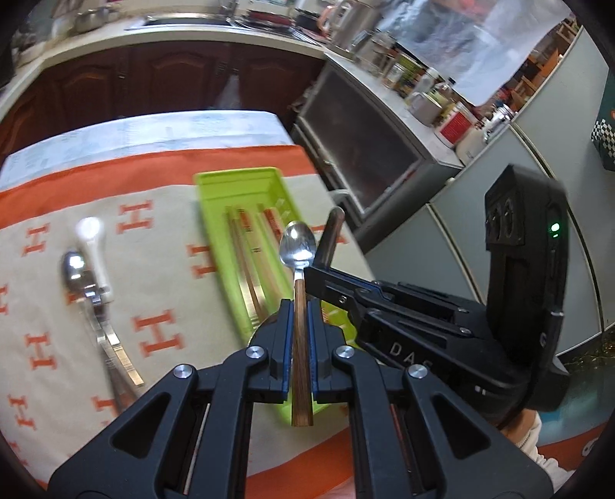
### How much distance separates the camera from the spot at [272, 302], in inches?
10.2 in.

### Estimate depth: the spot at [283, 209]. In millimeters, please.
About 312 mm from the camera.

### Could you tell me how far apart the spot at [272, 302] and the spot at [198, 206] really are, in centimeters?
approx 15.5 cm

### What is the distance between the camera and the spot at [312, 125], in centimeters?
The depth is 87.9 cm.

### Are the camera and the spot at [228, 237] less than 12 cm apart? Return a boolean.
False

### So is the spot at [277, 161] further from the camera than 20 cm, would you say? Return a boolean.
True

